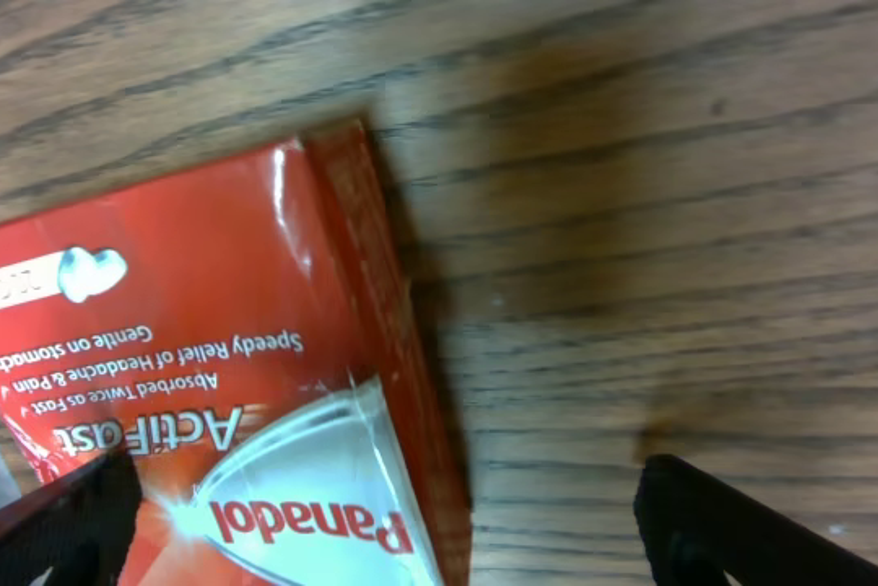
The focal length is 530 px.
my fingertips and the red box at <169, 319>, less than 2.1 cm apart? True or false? false
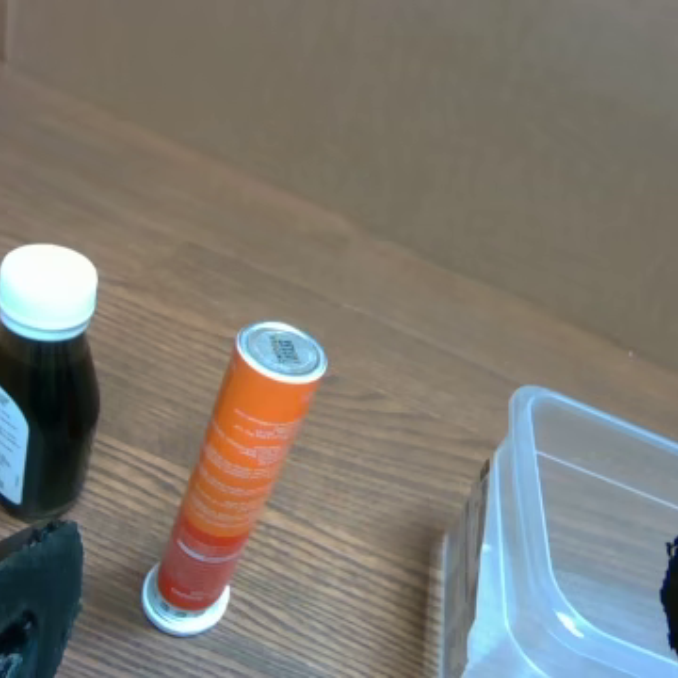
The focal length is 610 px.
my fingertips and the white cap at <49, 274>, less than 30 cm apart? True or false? true
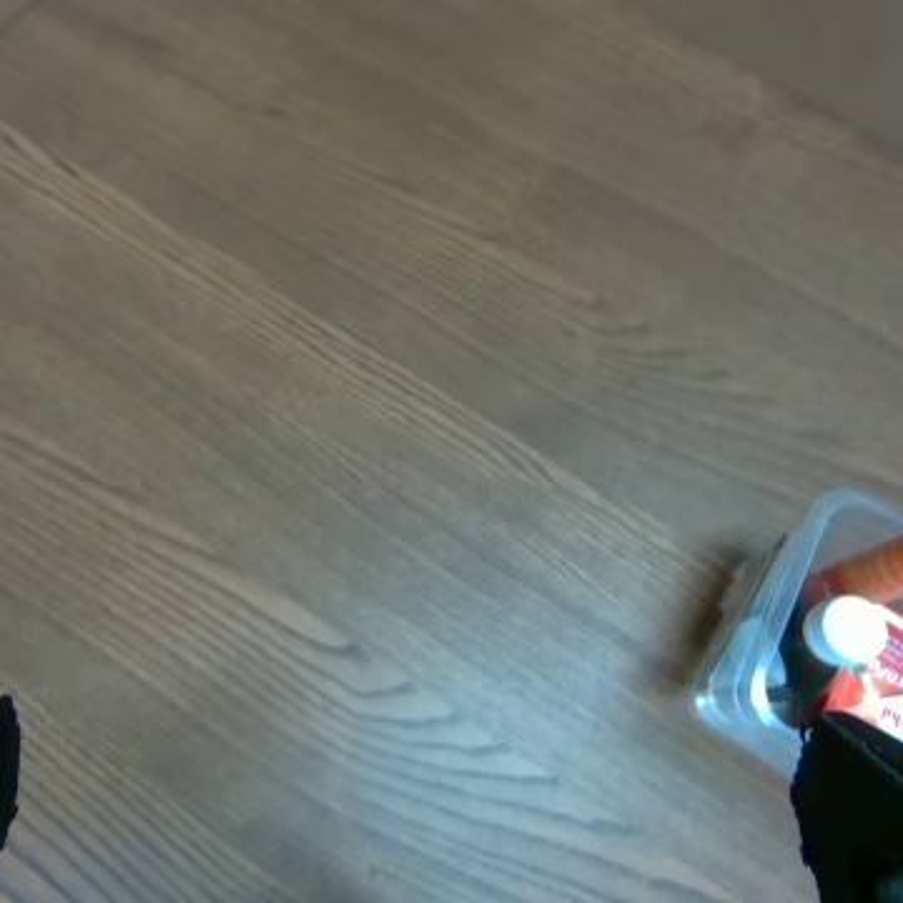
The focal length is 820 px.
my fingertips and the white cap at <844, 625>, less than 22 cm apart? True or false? false
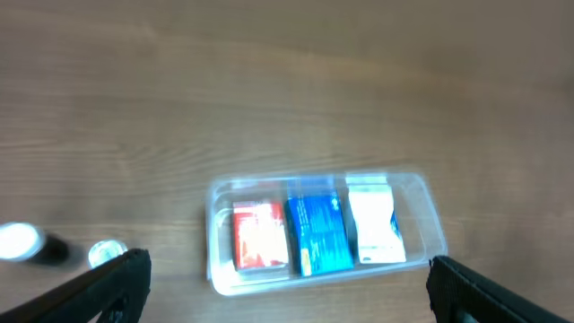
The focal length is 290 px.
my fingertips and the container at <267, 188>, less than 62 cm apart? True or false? true
